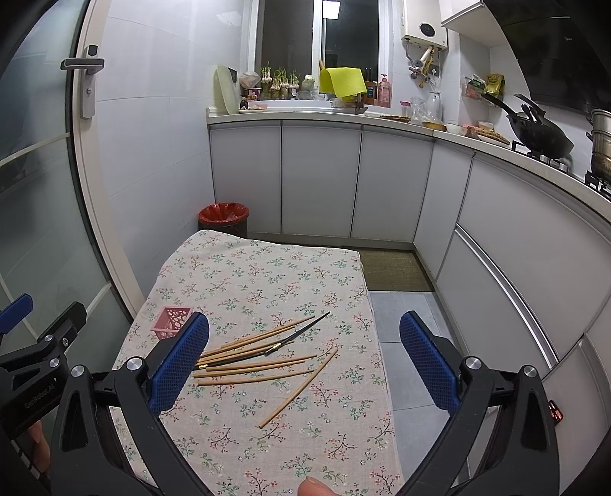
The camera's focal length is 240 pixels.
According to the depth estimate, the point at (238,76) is 1.287m from the camera.
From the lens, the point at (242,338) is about 0.498m away.
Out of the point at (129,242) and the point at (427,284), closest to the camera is the point at (129,242).
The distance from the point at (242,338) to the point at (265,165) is 0.931m.
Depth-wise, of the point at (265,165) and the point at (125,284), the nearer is the point at (125,284).
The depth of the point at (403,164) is 1.109m.
